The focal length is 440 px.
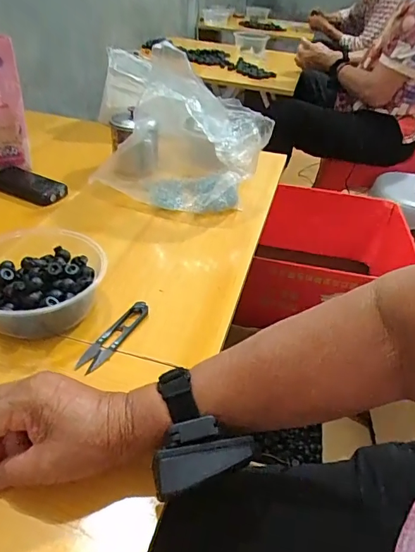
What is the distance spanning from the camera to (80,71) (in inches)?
48.10

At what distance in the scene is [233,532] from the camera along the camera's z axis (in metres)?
0.34

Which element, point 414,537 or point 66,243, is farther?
point 66,243

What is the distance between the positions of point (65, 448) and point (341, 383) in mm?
195

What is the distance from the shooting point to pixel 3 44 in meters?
0.61

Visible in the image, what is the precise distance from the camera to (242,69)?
4.443 ft

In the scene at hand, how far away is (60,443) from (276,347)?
0.16 m

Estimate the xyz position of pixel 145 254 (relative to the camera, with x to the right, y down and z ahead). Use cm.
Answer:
(-8.1, -2.9, 57.5)

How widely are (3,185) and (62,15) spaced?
65.9 cm

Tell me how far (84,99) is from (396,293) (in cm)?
124.3

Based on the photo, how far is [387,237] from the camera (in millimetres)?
1166

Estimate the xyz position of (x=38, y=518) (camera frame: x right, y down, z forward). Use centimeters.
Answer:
(-12.0, 17.3, 31.1)

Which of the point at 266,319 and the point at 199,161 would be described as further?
the point at 266,319

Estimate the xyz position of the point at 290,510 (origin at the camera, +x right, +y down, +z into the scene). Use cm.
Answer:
(6.6, 18.7, 34.9)

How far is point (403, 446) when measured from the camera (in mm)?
414

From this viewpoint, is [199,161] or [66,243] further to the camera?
[199,161]

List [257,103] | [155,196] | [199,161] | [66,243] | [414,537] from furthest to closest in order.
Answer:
[257,103]
[199,161]
[155,196]
[66,243]
[414,537]

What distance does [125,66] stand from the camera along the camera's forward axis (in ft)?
2.87

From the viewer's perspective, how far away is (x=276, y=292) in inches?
33.93

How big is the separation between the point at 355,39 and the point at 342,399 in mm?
2046

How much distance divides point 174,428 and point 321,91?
4.826ft

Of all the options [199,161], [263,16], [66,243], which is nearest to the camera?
[66,243]

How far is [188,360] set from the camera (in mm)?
440
